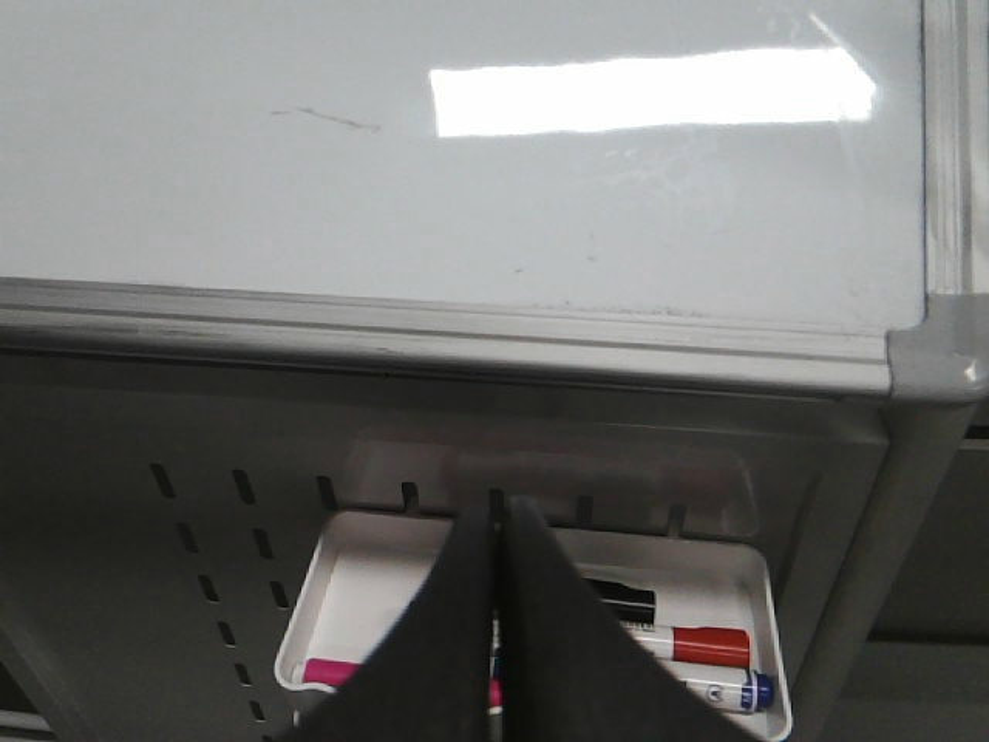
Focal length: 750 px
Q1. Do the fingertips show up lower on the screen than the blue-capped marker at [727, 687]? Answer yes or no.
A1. No.

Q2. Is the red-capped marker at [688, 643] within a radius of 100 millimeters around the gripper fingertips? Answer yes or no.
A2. No.

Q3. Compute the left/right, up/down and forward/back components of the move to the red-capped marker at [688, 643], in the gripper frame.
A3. 80 millimeters right; 154 millimeters down; 155 millimeters forward.

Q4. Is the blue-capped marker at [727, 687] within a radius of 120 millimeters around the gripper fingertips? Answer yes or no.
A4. No.

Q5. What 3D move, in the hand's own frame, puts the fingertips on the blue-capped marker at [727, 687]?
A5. 92 millimeters right; 161 millimeters down; 139 millimeters forward.

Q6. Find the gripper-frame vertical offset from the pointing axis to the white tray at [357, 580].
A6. 148 millimeters down.

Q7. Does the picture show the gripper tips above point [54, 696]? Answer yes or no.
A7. Yes.

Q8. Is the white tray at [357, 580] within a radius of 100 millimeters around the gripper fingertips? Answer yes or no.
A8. No.

